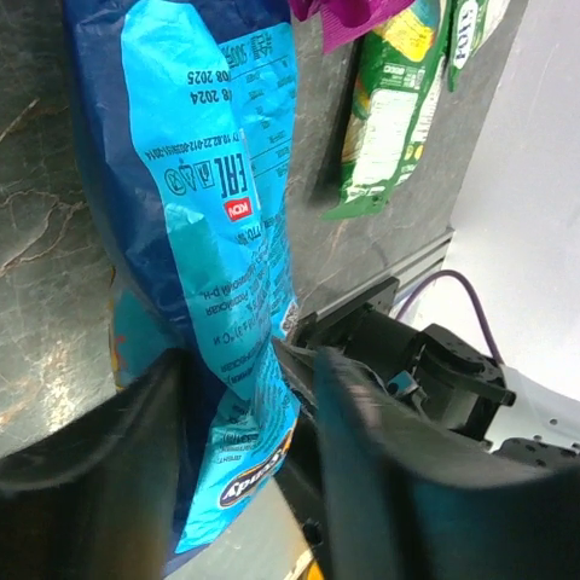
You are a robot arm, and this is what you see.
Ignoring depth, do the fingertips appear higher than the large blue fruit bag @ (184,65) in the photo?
No.
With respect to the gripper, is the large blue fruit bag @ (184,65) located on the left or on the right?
For alignment with the large blue fruit bag @ (184,65), the direction of travel is left.
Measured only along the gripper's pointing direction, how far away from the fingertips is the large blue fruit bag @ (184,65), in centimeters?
In the pointing direction, the distance still to close between the jaws and the large blue fruit bag @ (184,65) is 4.2 cm.
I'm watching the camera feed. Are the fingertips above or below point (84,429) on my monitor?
The fingertips appear above point (84,429) in the 2D image.
